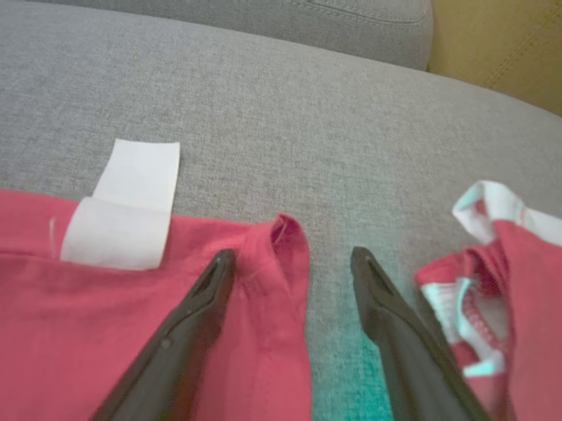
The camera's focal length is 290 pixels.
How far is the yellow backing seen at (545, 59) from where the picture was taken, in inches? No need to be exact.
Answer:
11 inches
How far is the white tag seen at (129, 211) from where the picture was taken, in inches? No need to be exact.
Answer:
4 inches
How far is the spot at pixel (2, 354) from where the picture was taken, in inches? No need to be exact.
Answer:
3 inches
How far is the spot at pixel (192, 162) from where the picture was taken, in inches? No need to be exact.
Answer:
5 inches
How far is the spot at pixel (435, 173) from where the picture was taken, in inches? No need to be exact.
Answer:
6 inches
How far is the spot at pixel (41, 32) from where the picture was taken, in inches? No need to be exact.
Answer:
6 inches
